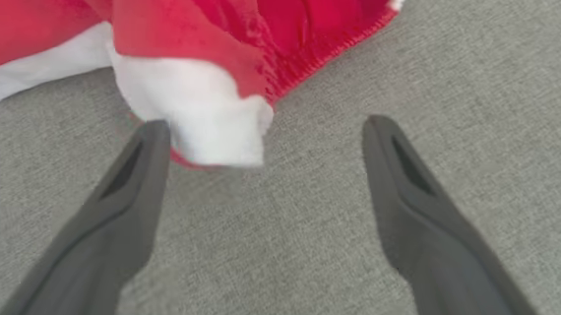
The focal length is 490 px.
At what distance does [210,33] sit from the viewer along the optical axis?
12.5cm

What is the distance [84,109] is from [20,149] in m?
0.034

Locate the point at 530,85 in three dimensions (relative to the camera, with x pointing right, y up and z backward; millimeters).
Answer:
(103, 30, -206)

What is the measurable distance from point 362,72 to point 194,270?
108 millimetres

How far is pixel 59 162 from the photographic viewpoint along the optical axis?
20.8cm

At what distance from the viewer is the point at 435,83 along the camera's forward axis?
207 mm

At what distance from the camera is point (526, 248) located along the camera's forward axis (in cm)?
17.9

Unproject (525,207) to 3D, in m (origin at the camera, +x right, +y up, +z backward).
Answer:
(0.090, -0.018, -0.185)

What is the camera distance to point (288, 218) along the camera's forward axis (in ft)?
0.604

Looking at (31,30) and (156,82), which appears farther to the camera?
(31,30)

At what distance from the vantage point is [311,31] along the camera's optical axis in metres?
0.202

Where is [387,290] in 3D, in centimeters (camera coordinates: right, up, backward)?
(3.8, -4.7, -17.4)

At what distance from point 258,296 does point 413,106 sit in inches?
3.87

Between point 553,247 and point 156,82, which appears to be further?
point 553,247

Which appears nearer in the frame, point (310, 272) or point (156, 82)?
point (156, 82)

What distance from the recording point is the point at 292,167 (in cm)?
19.2

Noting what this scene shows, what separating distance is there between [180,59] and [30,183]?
0.412ft

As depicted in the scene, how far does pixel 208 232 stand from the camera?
0.606ft

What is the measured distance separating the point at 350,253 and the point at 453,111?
73 mm

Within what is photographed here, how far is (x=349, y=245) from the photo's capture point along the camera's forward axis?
0.180 m

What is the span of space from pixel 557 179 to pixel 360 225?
3.02 inches
